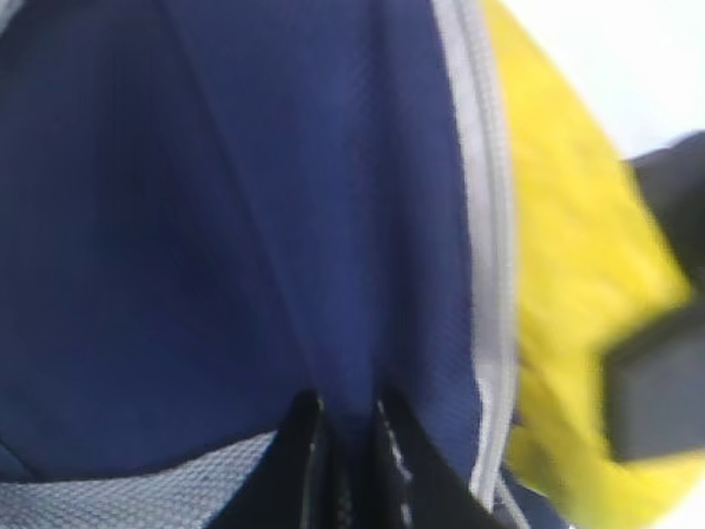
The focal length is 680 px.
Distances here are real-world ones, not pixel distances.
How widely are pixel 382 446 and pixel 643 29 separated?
621 mm

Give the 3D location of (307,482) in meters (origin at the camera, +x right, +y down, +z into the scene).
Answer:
(-0.006, 0.028, 0.087)

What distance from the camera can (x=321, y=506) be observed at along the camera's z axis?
81 millimetres

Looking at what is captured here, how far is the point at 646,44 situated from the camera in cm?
60.9

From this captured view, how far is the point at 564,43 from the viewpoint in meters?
0.551

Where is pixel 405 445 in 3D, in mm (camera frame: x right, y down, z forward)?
(7, 26, 96)

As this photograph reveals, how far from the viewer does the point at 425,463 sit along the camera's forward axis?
0.092 m

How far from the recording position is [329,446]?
10.0 centimetres

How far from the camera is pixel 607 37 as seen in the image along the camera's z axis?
0.583m

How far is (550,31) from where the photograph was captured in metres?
0.545

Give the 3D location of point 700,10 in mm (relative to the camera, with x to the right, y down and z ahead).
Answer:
(336, -246, 672)

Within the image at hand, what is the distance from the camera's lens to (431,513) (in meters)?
0.080

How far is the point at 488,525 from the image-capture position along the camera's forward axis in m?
0.078
